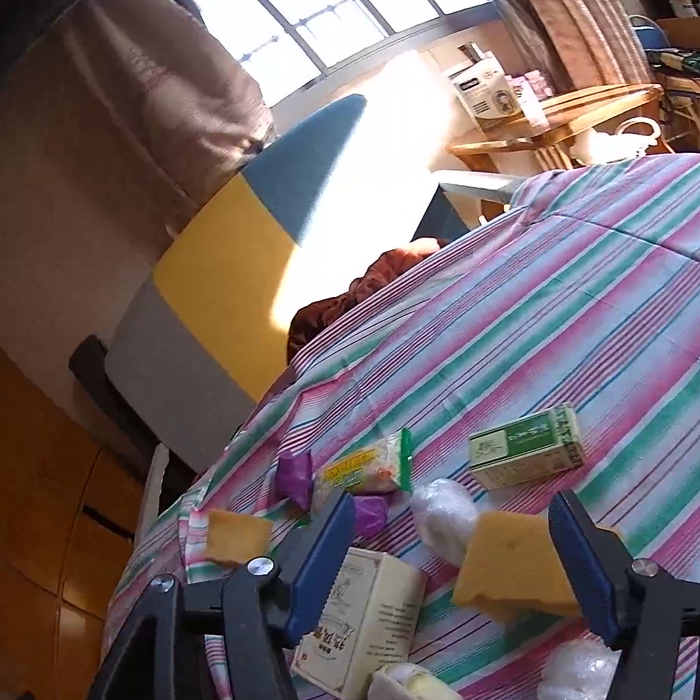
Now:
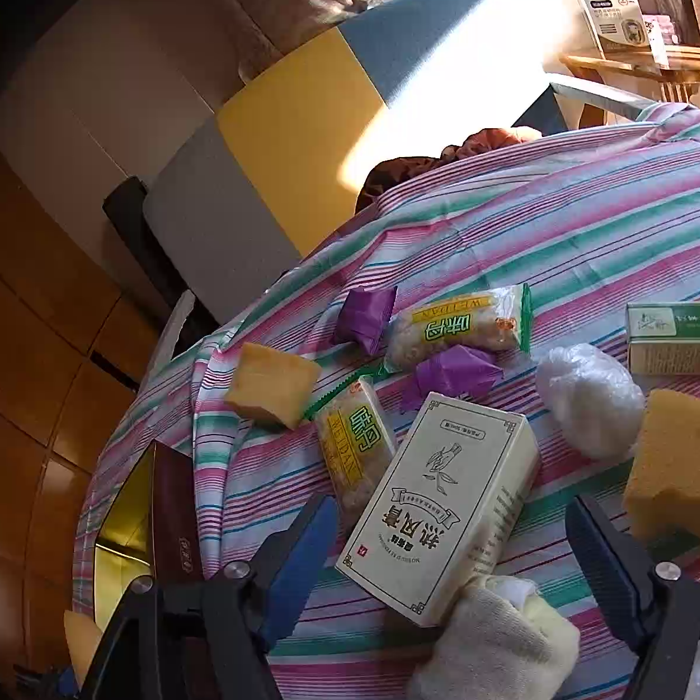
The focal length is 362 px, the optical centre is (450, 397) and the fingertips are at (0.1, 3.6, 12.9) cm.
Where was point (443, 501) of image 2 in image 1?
[343, 618]
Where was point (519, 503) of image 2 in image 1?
[413, 609]
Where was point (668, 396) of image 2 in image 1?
[489, 517]
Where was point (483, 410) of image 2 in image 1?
[361, 553]
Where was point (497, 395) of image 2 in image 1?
[394, 527]
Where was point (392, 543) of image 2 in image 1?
[319, 649]
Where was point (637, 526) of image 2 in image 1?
[495, 615]
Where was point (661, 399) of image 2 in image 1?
[484, 520]
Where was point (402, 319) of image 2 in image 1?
[319, 476]
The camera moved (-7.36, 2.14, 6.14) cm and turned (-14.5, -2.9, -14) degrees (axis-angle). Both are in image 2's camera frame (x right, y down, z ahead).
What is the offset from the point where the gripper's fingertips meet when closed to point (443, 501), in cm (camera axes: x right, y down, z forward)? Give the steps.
In image 1: (343, 618)
Lens distortion: too large to triangulate
Estimated depth ≈ 14.4 cm
Right of the camera = (x - centre x) × depth / focal length = (443 - 450) × 14.4 / 362 = -0.3 cm
Down from the camera = (y - centre y) × depth / focal length = (501 - 397) × 14.4 / 362 = 4.1 cm
From the fingertips = (right, down, depth) - fingertips = (-0.3, 4.1, 14.4) - (0.1, 3.6, 12.9) = (-0.4, 0.5, 1.5) cm
Between the fingers? maybe
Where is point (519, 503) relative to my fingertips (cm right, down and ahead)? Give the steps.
In image 1: (413, 609)
Lens distortion: too large to triangulate
Estimated depth ≈ 17.3 cm
Right of the camera ≈ 3.4 cm
Down from the camera ≈ 5.3 cm
From the fingertips = (right, down, depth) - fingertips = (3.4, 5.3, 17.3) - (0.1, 3.6, 12.9) = (3.3, 1.7, 4.4) cm
Between the fingers? no
